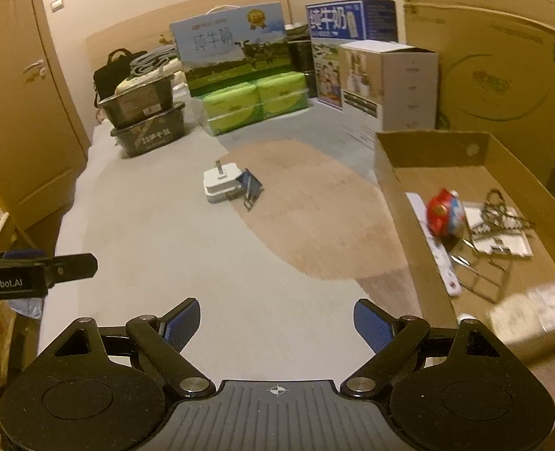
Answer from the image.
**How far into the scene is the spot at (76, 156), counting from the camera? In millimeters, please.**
1478

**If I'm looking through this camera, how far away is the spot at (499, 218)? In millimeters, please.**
286

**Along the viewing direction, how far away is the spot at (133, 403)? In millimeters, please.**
45

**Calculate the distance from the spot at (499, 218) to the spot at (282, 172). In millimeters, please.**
338

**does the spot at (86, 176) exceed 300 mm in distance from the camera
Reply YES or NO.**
YES

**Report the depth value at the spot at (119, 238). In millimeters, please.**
395

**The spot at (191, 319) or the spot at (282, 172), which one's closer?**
spot at (191, 319)

